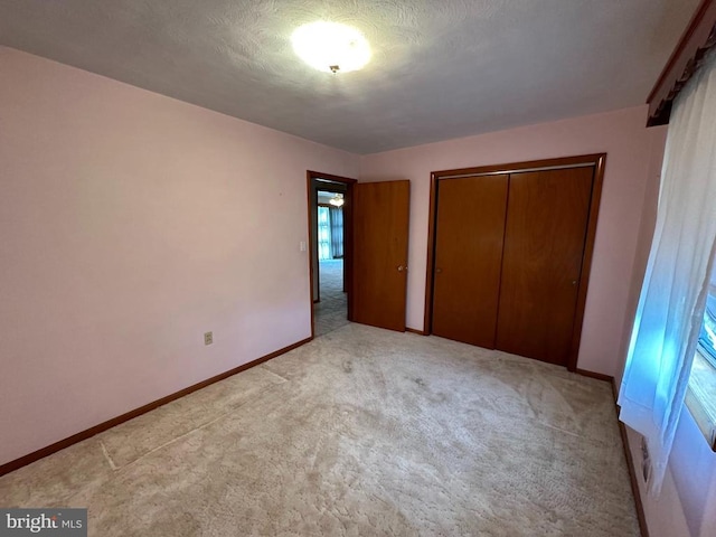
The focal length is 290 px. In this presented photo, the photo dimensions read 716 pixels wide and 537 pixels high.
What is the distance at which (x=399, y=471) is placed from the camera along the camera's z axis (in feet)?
5.27

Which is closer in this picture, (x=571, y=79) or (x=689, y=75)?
(x=689, y=75)

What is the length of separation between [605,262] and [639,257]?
0.30 meters

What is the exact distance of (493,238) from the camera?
119 inches

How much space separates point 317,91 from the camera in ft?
6.34

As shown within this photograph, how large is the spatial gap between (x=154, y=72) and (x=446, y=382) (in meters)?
3.05

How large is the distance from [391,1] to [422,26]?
0.21 metres

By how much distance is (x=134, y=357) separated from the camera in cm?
202

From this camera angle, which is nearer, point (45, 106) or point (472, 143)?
point (45, 106)

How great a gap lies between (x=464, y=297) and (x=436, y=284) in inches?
13.8

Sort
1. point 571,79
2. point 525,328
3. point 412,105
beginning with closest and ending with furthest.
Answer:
point 571,79 → point 412,105 → point 525,328

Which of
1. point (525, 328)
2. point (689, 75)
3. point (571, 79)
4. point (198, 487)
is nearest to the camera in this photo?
point (689, 75)

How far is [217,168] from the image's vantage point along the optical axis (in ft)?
7.69

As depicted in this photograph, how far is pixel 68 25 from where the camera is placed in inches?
50.8

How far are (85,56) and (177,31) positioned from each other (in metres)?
0.65

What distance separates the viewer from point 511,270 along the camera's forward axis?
9.69 feet

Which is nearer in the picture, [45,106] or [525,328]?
[45,106]

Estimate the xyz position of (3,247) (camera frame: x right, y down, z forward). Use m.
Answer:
(-1.86, -0.11, 1.50)

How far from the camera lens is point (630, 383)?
129 centimetres

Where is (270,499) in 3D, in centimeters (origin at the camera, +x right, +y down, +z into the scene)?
(-44, 116, 144)

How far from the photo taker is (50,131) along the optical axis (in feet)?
5.23

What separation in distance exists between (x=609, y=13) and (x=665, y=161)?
2.47 ft

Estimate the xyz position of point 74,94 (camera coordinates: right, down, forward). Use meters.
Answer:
(-1.64, -1.01, 1.66)
